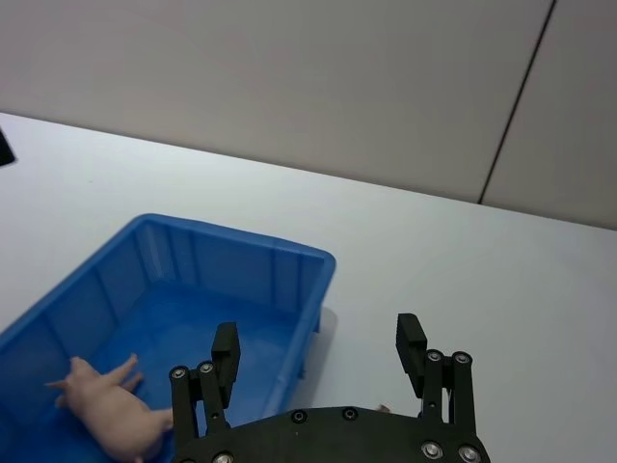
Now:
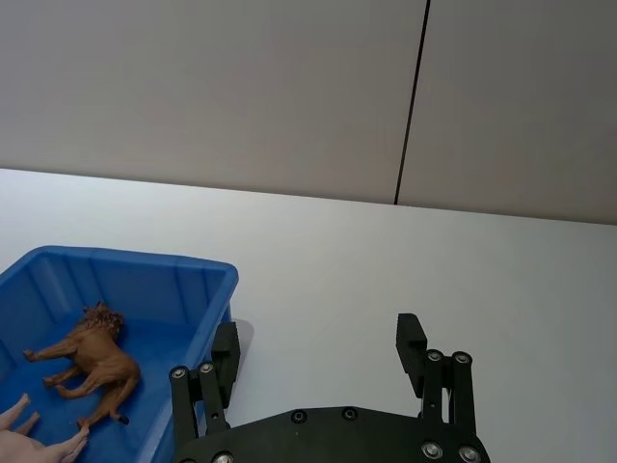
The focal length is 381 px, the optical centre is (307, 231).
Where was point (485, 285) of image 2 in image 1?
[580, 303]
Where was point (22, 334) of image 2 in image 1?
[125, 295]
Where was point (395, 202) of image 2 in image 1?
[480, 200]
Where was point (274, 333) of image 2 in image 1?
[358, 325]
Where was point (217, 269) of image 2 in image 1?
[315, 256]
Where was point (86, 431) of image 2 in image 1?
hidden
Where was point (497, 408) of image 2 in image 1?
[599, 439]
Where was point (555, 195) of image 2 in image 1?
out of view
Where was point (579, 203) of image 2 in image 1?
out of view
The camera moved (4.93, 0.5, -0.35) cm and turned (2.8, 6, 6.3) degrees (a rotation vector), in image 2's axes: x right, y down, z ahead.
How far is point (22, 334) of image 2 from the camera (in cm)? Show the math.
Same point in image 1: (125, 295)
Lens distortion: small
Corrected for the turn = (125, 295) rotated by (-2.8, -6, -6.3) degrees = (81, 342)
Parallax in x = 81 − 22 = 59 px
Pixels from centre = 81 − 307 = -226 px
Depth = (focal length × move right − pixels from centre × move ahead) ÷ parallax = (381 × 4.93 − (-226) × (-0.35)) ÷ 59 = (1878.33 − 79.1) ÷ 59 = 1799.23 ÷ 59 = 30.5 cm
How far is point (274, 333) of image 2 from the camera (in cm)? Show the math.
Same point in image 1: (358, 325)
Lens distortion: small
Corrected for the turn = (358, 325) rotated by (-2.8, -6, -6.3) degrees = (329, 340)
Parallax in x = 329 − 274 = 55 px
Pixels from centre = 329 − 307 = 22 px
Depth = (focal length × move right − pixels from centre × move ahead) ÷ parallax = (381 × 4.93 − 22 × (-0.35)) ÷ 55 = (1878.33 − (-7.7)) ÷ 55 = 1886.03 ÷ 55 = 34.3 cm
